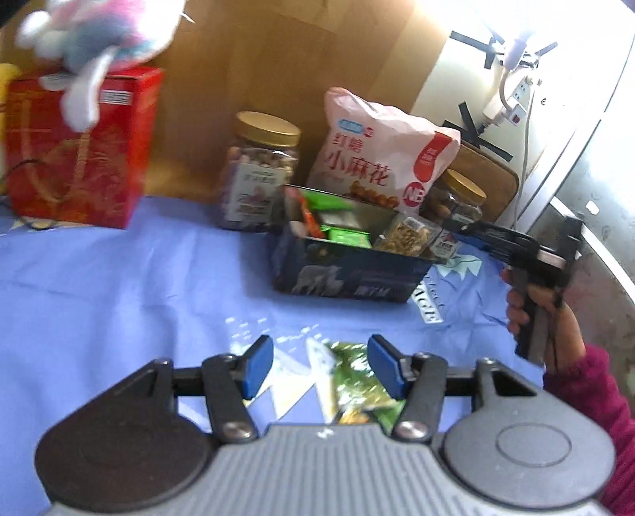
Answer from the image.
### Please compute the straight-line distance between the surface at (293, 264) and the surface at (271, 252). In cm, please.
approximately 8.1cm

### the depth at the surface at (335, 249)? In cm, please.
approximately 31.9cm

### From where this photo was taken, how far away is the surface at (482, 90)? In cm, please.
approximately 41.6cm

